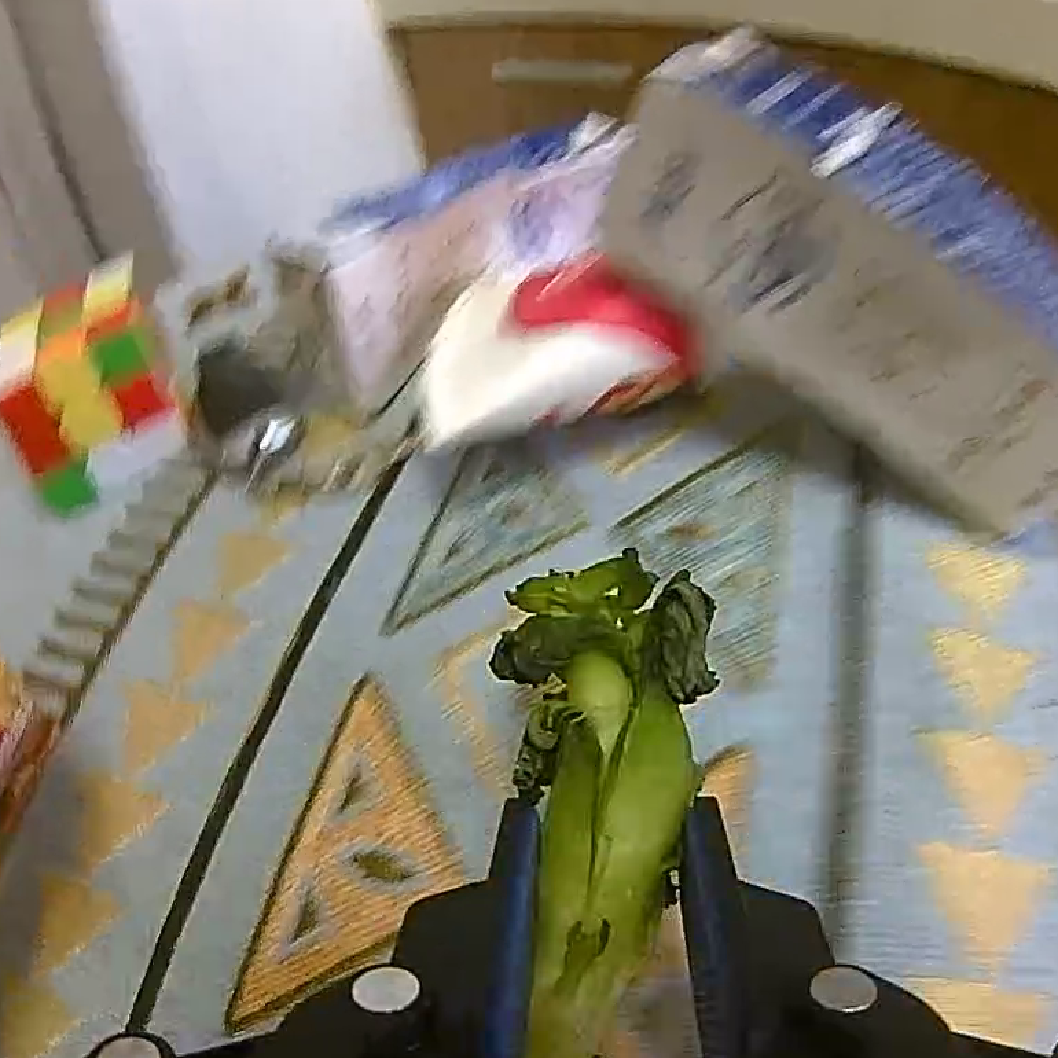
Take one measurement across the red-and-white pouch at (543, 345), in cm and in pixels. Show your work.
Physical span: about 6.8 cm
Endpoints: (418, 374), (679, 315)
Span in pixels = sqrt((679 - 418)^2 + (374 - 315)^2) = 268 px
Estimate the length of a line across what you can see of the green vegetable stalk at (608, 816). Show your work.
Physical span: about 7.1 cm
Endpoints: (599, 560), (616, 1021)
Span in pixels = sqrt((616 - 599)^2 + (1021 - 560)^2) = 461 px
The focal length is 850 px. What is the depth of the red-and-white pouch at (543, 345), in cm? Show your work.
Depth = focal length * physical span / span in pixels = 850 * 6.8 / 268 = 21.6 cm
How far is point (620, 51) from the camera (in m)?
0.480
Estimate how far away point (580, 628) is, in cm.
12.9
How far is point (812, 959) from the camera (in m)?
0.088
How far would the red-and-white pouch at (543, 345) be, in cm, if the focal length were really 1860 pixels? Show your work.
Depth = focal length * physical span / span in pixels = 1860 * 6.8 / 268 = 47.2 cm
